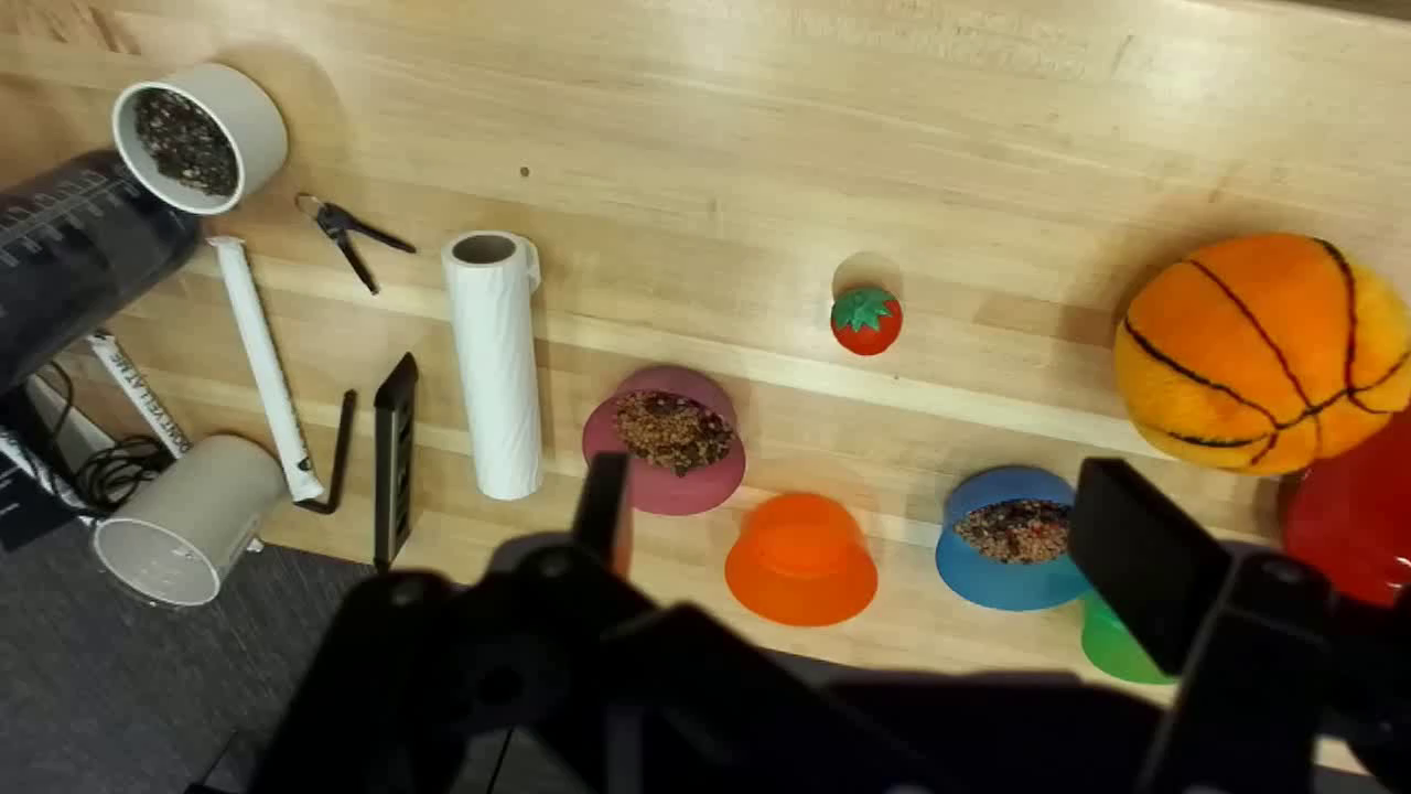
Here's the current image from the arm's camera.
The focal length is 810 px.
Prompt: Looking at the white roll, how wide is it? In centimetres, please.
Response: I'd put it at 5.3 cm.

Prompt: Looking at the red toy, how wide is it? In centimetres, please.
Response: I'd put it at 4.4 cm.

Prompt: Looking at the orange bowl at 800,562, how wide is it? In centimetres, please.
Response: I'd put it at 12.0 cm.

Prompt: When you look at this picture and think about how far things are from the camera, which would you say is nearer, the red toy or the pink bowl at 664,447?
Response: It looks like the red toy is nearer.

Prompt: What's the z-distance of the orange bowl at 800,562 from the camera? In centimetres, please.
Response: Around 68.2 cm.

